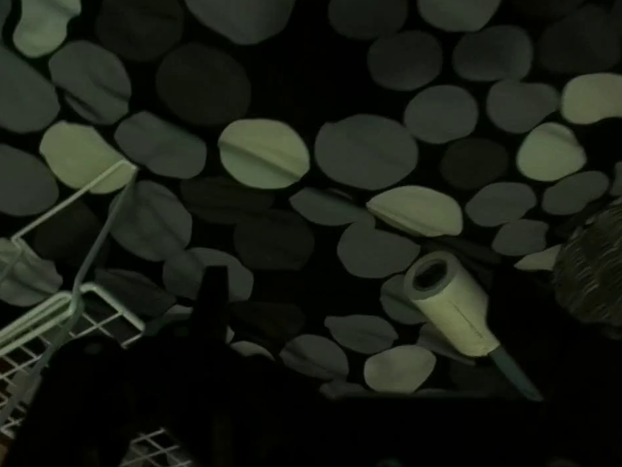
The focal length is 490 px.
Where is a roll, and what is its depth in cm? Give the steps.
Location: (443, 289)
Edge pixels: (416, 261), (497, 347)
Size in the image = √((497 - 416)² + (347 - 261)²) = 118 px
True size ≈ 12.2 cm
Distance = focal length × true size / size in the image = 490 × 12.2 / 118 = 50.7 cm
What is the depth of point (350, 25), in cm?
36.3
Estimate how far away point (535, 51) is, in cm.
35.2
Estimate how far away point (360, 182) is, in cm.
44.3
